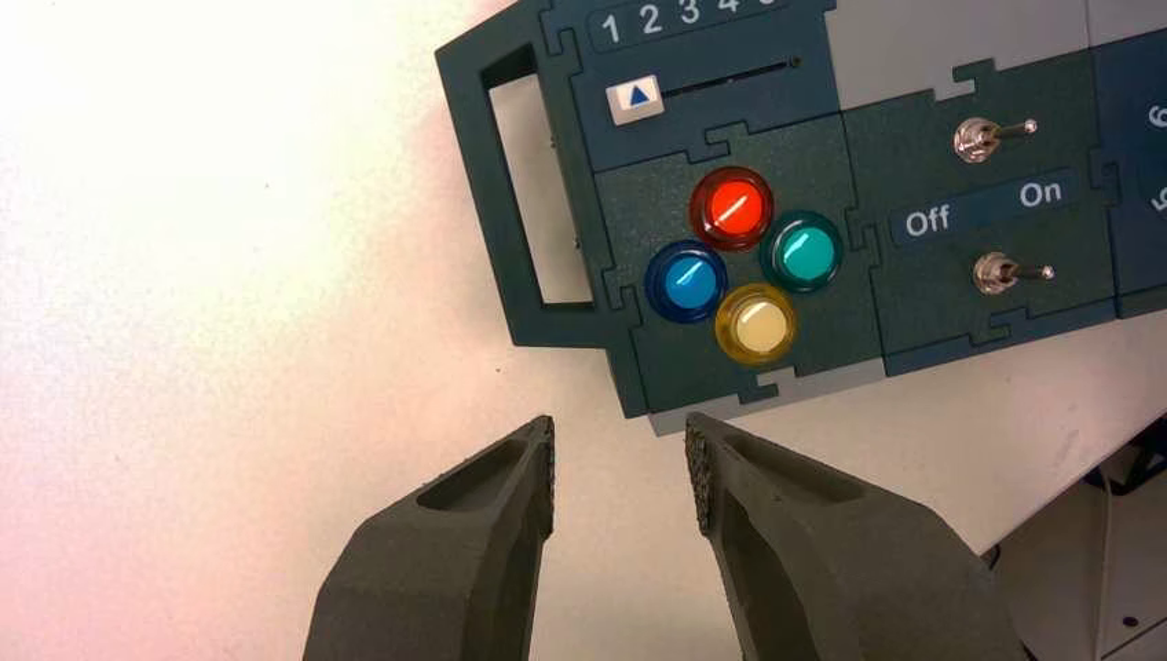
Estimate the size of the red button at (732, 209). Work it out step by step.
True size ≈ 3.2 cm
Edges: (690, 209), (774, 209)
Size in pixels = 774 - 690 = 84 px
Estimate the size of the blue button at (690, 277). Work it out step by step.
True size ≈ 2.0 cm
Edges: (690, 256), (690, 309)
Size in pixels = 309 - 256 = 53 px
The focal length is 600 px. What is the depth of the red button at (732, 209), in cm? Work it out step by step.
Depth = focal length · true size / size in pixels = 600 · 3.2 / 84 = 22.9 cm
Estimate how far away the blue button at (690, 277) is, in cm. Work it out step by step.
Depth = focal length · true size / size in pixels = 600 · 2.0 / 53 = 22.6 cm
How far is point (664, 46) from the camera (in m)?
0.223
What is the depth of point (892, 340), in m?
0.243
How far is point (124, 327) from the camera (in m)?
0.318
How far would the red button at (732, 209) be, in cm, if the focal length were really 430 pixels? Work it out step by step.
Depth = focal length · true size / size in pixels = 430 · 3.2 / 84 = 16.4 cm
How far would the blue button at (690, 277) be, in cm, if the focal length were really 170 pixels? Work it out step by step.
Depth = focal length · true size / size in pixels = 170 · 2.0 / 53 = 6.4 cm
